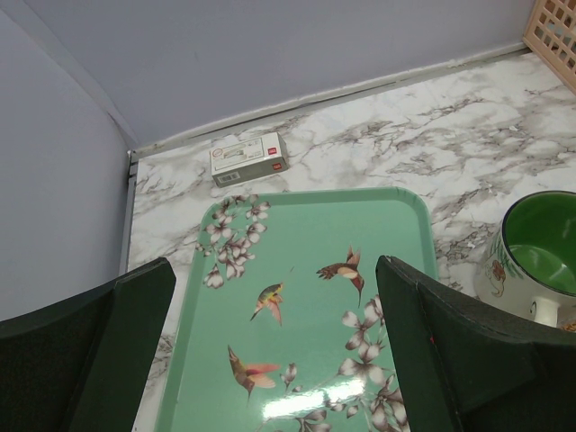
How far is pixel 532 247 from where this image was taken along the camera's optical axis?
1.260 feet

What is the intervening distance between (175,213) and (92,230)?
0.12 m

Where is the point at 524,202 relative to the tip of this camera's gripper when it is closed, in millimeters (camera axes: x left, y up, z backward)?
(-221, 36, -172)

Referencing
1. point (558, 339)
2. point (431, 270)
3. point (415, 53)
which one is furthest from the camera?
point (415, 53)

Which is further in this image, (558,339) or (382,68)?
(382,68)

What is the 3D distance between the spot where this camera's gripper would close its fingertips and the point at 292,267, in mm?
307

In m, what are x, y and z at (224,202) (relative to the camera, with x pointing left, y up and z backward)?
(0.098, 0.027, -0.520)

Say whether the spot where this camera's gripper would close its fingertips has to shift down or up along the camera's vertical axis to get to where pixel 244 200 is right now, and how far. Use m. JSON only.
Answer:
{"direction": "up", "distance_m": 0.048}

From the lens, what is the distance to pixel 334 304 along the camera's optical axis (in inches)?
16.45

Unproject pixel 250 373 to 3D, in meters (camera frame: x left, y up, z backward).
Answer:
(0.046, -0.172, -0.396)

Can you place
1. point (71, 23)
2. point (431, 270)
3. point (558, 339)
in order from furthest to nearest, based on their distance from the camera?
point (71, 23)
point (431, 270)
point (558, 339)

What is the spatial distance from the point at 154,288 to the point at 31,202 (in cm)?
37.8

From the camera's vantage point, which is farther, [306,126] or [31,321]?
[306,126]

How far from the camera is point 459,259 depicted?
1.378 feet

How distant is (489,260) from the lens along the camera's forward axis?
343 mm

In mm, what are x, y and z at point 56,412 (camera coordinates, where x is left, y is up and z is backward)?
(50, -41, -75)

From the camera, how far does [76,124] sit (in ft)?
1.70

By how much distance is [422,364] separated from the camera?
10.1 cm

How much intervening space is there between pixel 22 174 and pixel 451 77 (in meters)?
0.63

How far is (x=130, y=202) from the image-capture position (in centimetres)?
58.7

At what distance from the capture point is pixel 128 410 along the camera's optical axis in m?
0.11

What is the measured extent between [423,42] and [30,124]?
584 mm

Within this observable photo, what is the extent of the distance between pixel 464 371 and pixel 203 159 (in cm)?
56.5

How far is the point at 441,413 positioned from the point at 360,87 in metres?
0.59

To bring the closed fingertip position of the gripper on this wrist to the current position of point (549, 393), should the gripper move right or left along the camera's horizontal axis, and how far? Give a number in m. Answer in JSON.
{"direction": "right", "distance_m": 0.048}

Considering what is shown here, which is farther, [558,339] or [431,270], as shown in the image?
[431,270]

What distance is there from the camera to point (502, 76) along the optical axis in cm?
55.8
